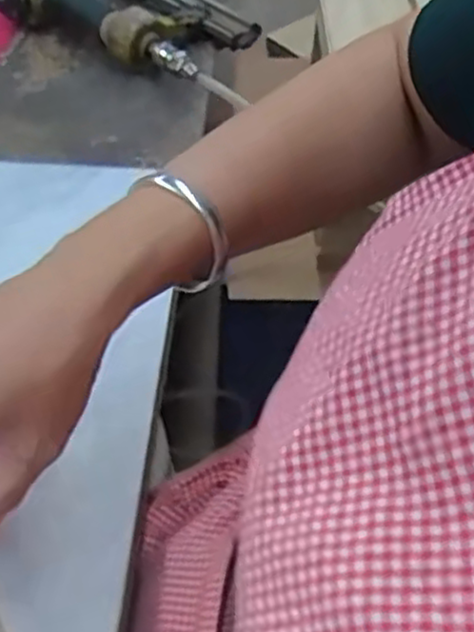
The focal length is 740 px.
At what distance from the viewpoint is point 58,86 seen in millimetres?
691

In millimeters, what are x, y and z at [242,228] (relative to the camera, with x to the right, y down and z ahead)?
(2, -42, 354)

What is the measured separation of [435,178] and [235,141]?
130mm

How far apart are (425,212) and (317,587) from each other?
0.439ft

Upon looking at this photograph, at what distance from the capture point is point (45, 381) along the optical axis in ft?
0.993

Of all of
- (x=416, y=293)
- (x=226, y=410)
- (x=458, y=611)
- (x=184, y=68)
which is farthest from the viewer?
(x=226, y=410)

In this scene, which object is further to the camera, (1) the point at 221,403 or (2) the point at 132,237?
(1) the point at 221,403

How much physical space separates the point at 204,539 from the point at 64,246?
0.184 m

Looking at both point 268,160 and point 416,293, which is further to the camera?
point 268,160

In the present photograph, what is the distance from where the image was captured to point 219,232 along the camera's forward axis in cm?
34.3

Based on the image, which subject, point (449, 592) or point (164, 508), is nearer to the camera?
point (449, 592)

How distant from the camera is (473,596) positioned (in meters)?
0.160

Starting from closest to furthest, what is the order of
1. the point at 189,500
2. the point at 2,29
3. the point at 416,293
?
the point at 416,293 → the point at 189,500 → the point at 2,29

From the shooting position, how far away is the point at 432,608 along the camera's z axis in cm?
16.3

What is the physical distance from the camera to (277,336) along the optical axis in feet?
3.308

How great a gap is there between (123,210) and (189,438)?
0.731m

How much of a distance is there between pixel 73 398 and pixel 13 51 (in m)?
0.519

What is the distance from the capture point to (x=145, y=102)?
66.4 cm

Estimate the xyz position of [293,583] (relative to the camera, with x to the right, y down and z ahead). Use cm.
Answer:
(1.4, 6.8, 19.1)

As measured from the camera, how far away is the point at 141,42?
0.652m

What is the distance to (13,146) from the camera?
0.628 m

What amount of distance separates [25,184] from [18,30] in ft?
0.817

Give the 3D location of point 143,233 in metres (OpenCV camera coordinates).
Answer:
(-0.042, -0.037, 0.325)
